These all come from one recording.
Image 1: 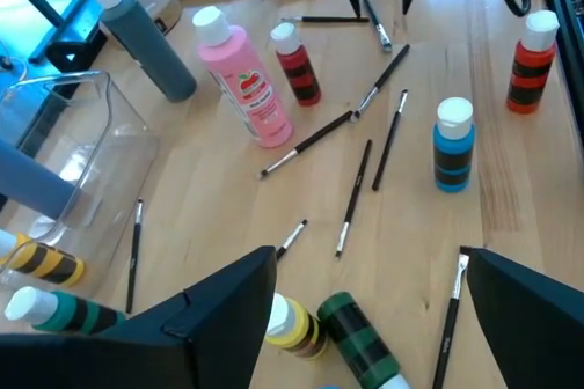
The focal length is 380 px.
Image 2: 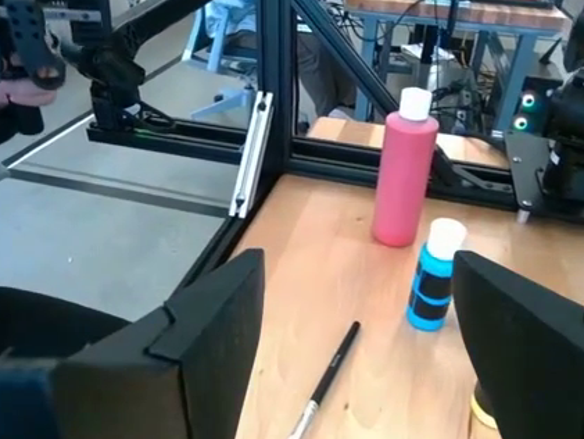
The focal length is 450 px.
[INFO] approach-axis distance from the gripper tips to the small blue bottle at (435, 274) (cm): 21.1
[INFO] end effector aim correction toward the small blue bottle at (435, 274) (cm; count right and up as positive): +7.8, -12.7
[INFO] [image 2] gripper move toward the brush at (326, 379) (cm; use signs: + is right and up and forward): -0.7, -19.4, +17.0
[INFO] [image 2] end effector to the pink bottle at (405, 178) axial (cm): 31.4
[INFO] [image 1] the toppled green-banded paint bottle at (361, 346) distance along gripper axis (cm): 13.4
